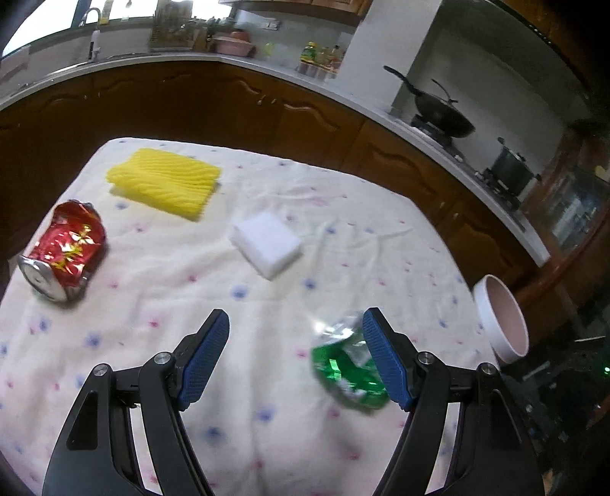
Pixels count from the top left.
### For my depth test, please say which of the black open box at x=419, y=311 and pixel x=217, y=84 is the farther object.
Black open box not visible.

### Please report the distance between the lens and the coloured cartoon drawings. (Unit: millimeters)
Not in this picture.

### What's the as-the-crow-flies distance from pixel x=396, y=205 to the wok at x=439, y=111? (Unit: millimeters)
680

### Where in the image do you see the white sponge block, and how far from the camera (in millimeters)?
x=267, y=244, 228 millimetres

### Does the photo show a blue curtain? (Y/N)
N.

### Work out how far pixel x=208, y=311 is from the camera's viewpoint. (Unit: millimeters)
181

